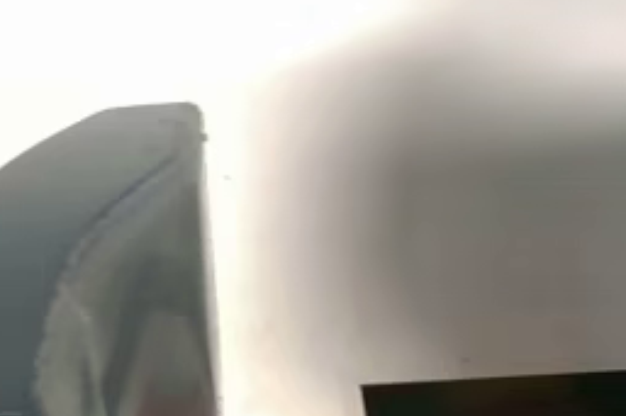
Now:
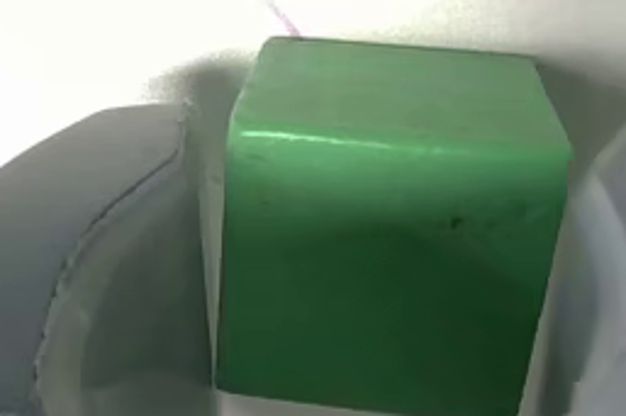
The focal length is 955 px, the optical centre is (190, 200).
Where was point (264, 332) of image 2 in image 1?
out of view
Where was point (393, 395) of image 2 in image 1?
out of view
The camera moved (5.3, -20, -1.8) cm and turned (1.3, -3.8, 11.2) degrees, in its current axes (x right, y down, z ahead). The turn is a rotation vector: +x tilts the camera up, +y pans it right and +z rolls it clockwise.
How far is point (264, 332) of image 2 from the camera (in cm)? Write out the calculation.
Match in image 1: out of view, so can't triangulate
Depth by eye ≈ 12.0 cm
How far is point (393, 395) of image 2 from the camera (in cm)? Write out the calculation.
Match in image 1: out of view, so can't triangulate
Depth by eye ≈ 12.0 cm
